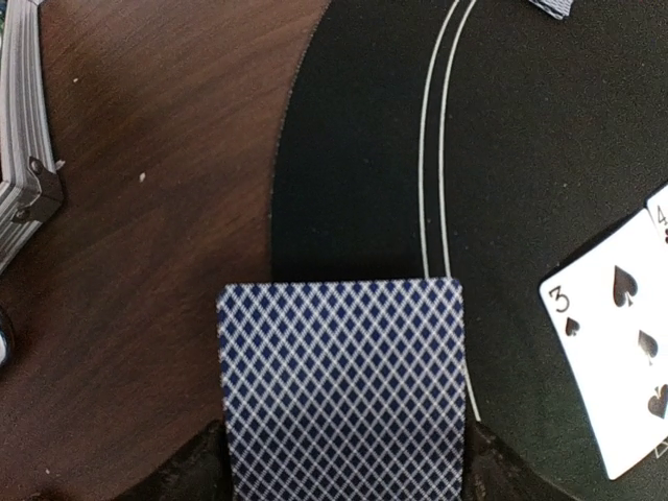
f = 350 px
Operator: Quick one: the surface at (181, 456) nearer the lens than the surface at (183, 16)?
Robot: yes
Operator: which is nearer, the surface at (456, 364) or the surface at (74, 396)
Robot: the surface at (456, 364)
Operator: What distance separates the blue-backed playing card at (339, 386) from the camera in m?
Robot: 0.082 m
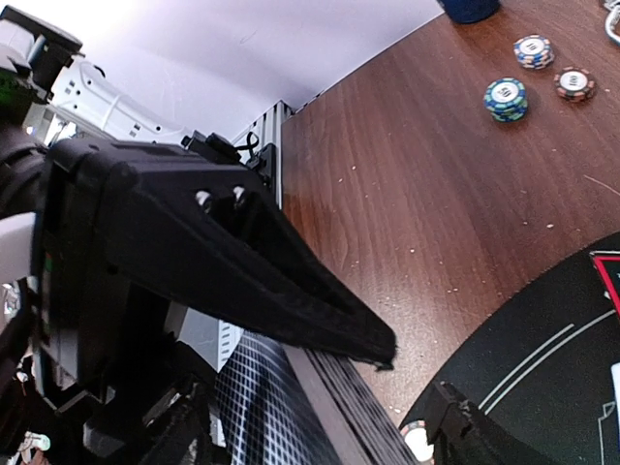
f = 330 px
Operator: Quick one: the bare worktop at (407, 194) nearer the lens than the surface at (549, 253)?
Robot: no
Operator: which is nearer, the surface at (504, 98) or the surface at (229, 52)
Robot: the surface at (504, 98)
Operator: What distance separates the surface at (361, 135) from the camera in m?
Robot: 0.405 m
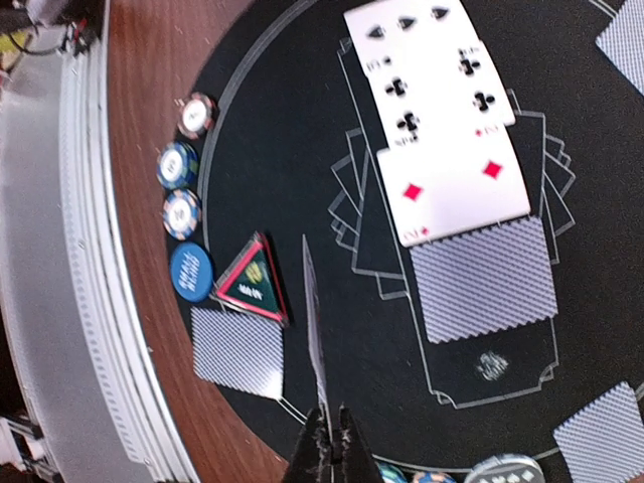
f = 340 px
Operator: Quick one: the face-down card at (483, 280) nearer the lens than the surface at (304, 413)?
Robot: yes
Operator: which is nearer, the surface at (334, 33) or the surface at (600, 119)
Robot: the surface at (600, 119)
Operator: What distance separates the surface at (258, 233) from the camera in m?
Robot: 0.244 m
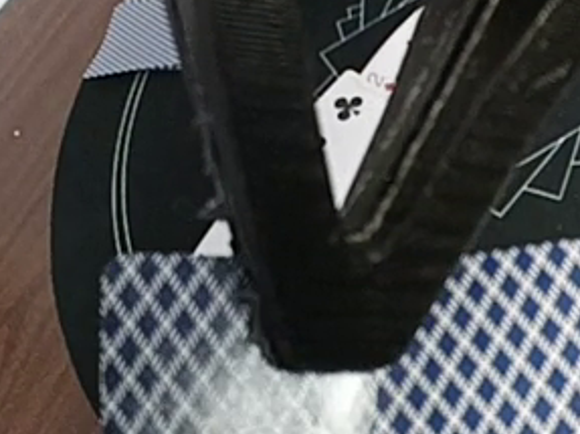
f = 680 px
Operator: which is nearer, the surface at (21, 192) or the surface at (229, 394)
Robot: the surface at (229, 394)
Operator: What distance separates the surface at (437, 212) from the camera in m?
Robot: 0.073 m
